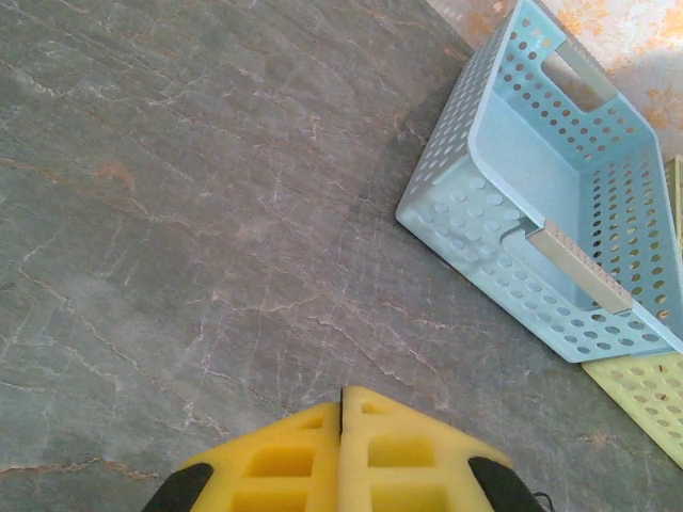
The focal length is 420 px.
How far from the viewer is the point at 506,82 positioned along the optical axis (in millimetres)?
454

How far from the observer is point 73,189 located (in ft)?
0.644

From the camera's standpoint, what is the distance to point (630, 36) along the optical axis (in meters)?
0.425

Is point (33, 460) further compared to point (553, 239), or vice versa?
point (553, 239)

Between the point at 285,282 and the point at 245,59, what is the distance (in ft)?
0.543

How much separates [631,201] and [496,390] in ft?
0.850

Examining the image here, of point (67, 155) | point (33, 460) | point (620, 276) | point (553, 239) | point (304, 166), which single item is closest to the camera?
point (33, 460)

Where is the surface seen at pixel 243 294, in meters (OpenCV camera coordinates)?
(-0.048, 0.020, 0.219)

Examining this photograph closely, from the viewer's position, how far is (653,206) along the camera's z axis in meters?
0.375

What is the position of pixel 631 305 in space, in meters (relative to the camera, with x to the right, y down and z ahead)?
(0.178, 0.029, 0.251)

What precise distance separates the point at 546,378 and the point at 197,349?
0.261 meters

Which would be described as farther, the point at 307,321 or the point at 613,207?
the point at 613,207

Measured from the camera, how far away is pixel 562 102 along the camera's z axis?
0.449 metres

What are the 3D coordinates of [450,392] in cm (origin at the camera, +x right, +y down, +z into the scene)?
(7.2, 8.5, 26.4)

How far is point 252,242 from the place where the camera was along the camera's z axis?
0.234 meters

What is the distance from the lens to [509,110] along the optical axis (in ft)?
1.533

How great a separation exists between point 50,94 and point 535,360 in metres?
0.355

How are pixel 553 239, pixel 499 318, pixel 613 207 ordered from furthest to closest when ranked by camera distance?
pixel 613 207, pixel 499 318, pixel 553 239

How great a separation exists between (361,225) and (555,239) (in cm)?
11.7

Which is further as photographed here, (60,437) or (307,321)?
(307,321)

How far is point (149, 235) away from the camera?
206 millimetres

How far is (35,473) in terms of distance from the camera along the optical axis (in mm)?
150

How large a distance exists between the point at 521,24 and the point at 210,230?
0.379 metres
